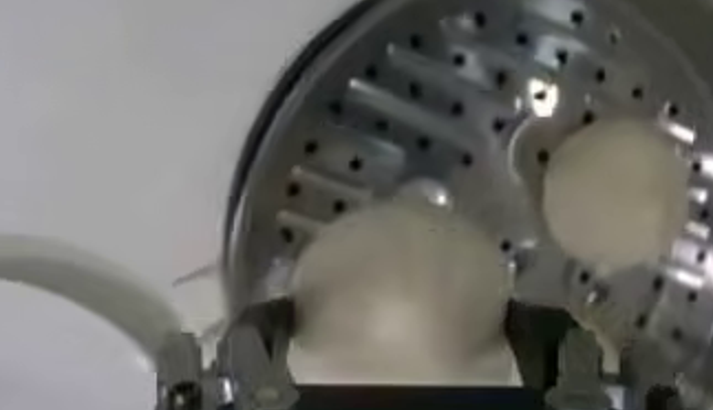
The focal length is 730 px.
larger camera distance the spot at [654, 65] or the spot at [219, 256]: the spot at [219, 256]
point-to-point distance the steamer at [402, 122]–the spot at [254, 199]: 8.2 cm
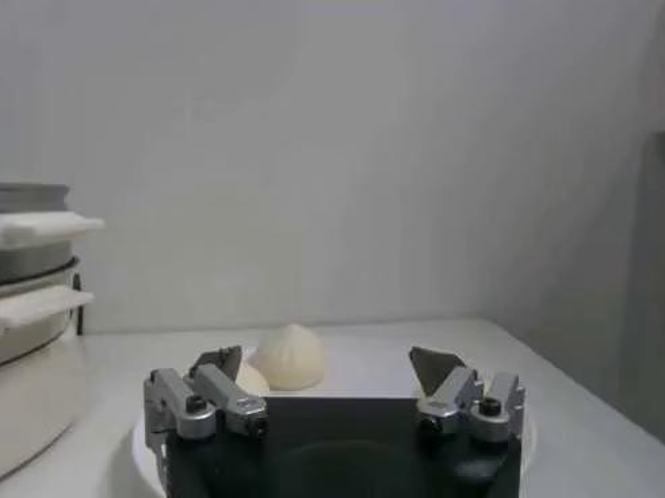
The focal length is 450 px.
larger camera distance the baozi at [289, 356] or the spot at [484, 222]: the spot at [484, 222]
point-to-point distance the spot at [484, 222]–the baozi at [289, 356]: 37.8 cm
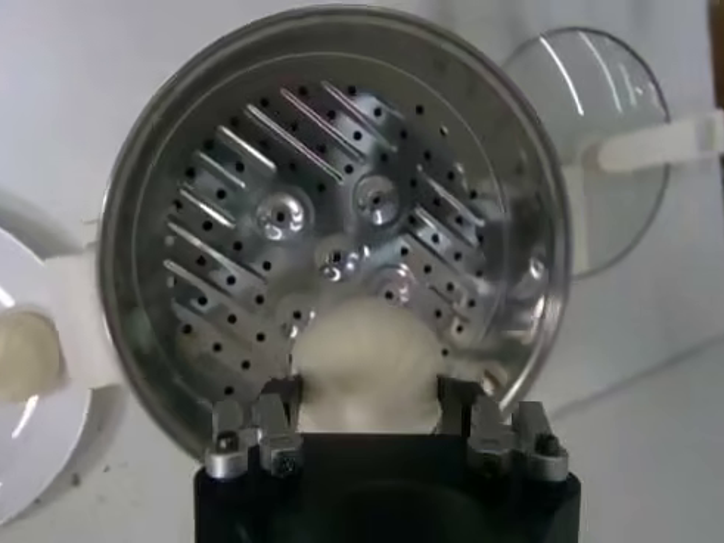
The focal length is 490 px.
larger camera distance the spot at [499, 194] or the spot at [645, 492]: the spot at [645, 492]
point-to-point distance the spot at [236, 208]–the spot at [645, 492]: 47.7 cm
